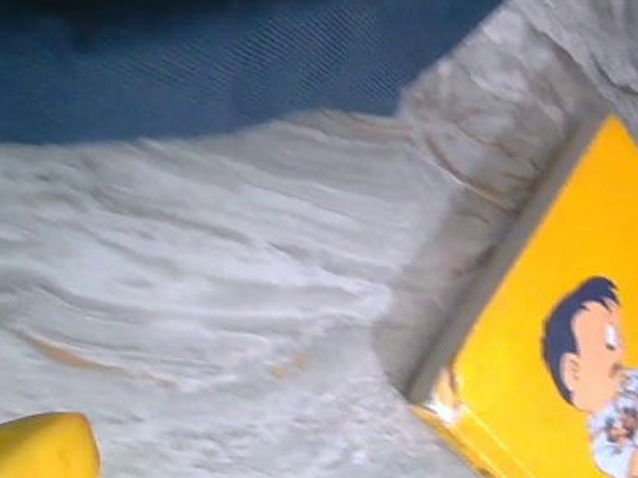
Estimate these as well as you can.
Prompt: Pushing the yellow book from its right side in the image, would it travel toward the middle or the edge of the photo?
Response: the middle

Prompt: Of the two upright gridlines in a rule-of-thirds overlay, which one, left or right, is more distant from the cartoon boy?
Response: left

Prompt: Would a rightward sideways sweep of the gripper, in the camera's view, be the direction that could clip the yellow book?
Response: yes

